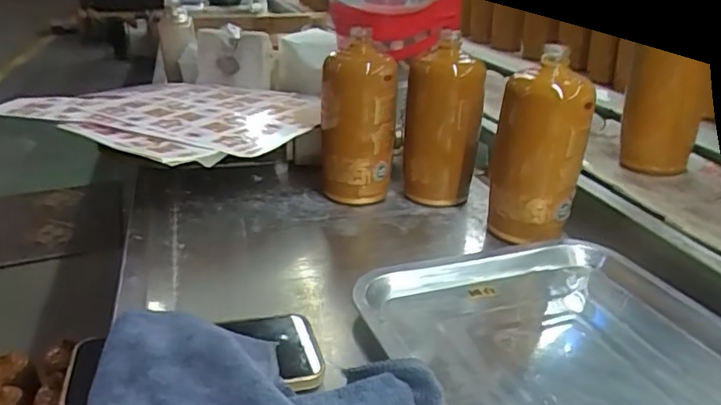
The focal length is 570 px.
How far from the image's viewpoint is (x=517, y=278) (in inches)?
20.42

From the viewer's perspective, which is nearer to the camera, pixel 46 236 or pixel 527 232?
pixel 527 232

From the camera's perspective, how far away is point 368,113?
686 millimetres

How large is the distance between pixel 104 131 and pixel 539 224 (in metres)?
0.49

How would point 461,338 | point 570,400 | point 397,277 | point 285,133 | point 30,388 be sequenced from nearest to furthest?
1. point 570,400
2. point 461,338
3. point 397,277
4. point 285,133
5. point 30,388

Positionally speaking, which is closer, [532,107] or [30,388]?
[532,107]

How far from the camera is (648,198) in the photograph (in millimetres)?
627

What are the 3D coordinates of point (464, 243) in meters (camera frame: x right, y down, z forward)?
(0.107, 0.042, 0.587)

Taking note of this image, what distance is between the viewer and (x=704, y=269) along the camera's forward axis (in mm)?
478

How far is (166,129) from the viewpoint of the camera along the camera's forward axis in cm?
63.5

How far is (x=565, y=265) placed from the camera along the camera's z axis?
0.54 metres

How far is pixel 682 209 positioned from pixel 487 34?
1.20 m

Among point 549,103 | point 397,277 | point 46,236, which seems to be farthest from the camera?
point 46,236

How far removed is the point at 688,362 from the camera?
0.43 meters

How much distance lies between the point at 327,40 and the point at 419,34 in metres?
0.28

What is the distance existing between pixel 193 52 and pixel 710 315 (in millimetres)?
860

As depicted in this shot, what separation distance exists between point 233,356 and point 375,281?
0.18 meters

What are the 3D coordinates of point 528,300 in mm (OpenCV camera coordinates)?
(144, 84, 487)

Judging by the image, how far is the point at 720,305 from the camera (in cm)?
45.8

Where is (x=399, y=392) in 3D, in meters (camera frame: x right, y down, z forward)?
(0.022, 0.108, 0.322)

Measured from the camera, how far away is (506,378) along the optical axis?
394 millimetres

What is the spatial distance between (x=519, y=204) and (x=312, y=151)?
0.31 metres

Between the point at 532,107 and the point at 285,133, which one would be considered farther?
the point at 285,133
